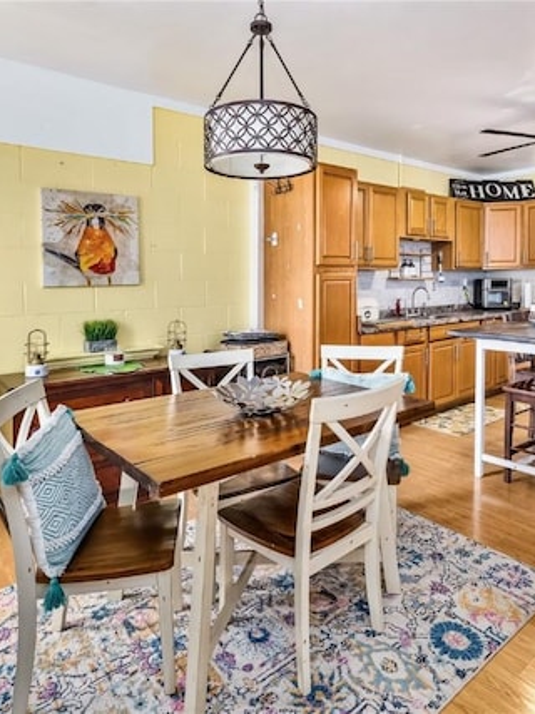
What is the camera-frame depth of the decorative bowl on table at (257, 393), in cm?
206.8
